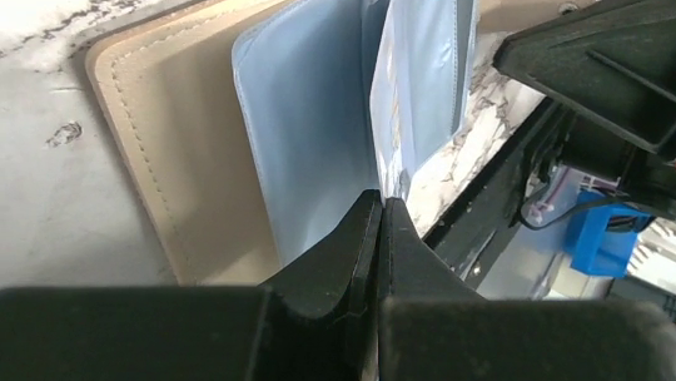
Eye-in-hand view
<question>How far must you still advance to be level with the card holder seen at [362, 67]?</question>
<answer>approximately 1.3 in</answer>
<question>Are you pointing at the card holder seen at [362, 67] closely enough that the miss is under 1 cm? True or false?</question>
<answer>false</answer>
